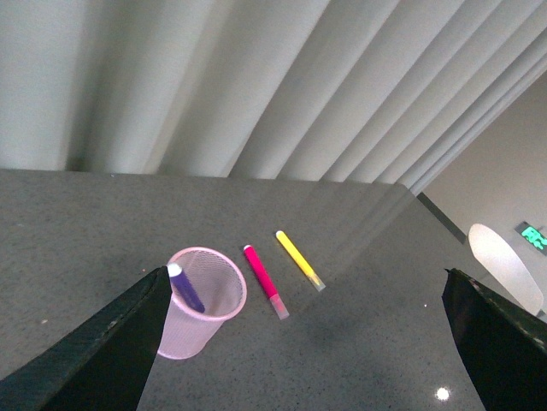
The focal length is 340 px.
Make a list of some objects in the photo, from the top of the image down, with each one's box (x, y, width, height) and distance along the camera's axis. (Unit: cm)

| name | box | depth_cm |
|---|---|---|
| yellow marker | [276, 230, 50, 61] | 63.8 |
| pink marker | [244, 245, 45, 74] | 56.1 |
| pink cup | [158, 247, 89, 113] | 39.7 |
| purple marker | [167, 263, 38, 50] | 32.3 |

